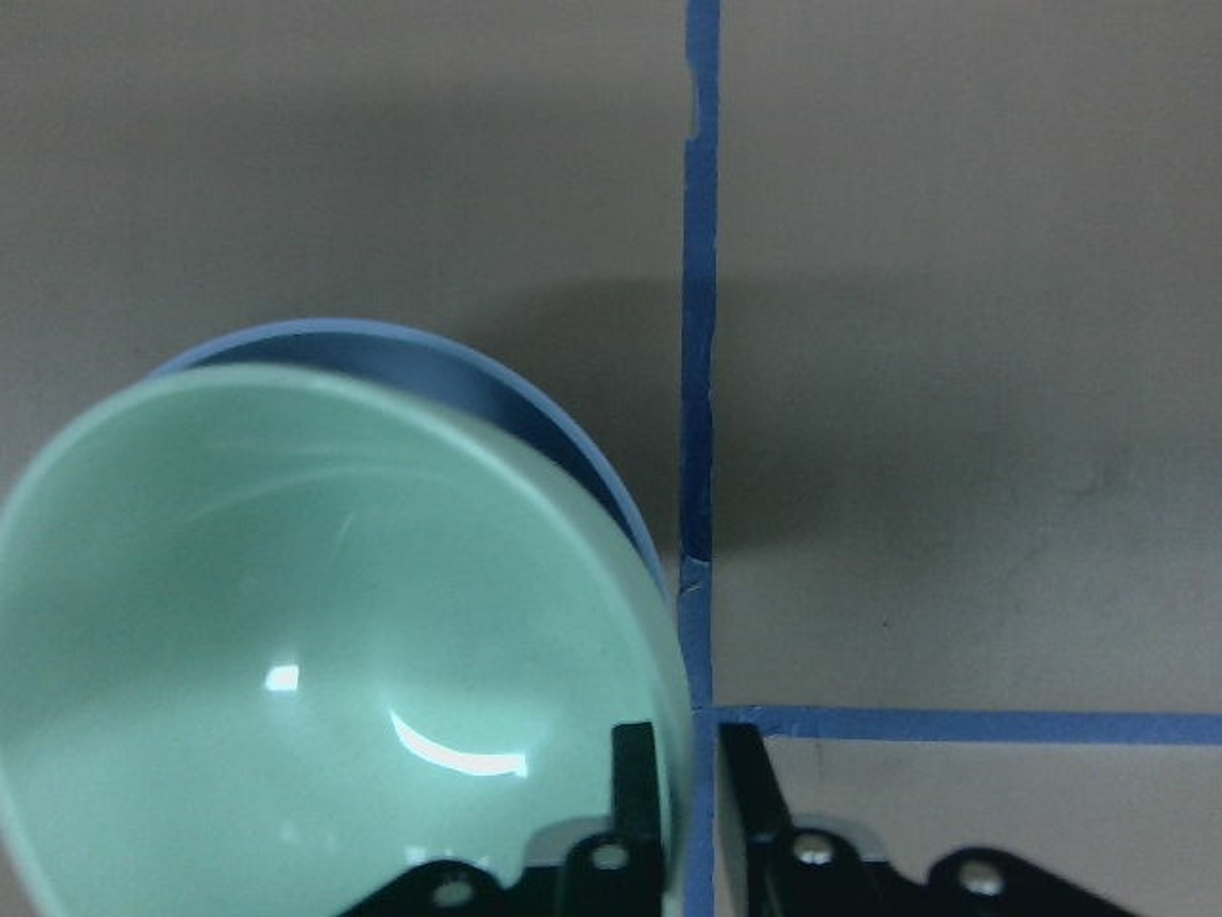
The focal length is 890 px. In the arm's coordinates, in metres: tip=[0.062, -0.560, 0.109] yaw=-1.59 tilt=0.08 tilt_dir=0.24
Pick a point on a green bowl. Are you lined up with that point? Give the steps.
Green bowl: pixel (329, 640)
Going straight down, the gripper lands at: (682, 758)
Error right in the picture ~ -0.089 m
Error up in the picture ~ 0.010 m
Picture right, in the arm's axes = (cos(yaw), sin(yaw)) = (cos(-1.59), sin(-1.59)) = (-0.019, -1.000)
Picture up, in the arm's axes = (-sin(yaw), cos(yaw)) = (1.000, -0.019)
Move = error right * picture right + error up * picture up = -0.089 * (-0.019, -1.000) + 0.010 * (1.000, -0.019) = (0.012, 0.089) m
New position = tip + move = (0.062, -0.560) + (0.012, 0.089) = (0.074, -0.471) m
Length of the move = sqrt(0.012**2 + 0.089**2) = 0.090 m
Lined up (within 0.02 m)? 0.090 >= 0.02, so no
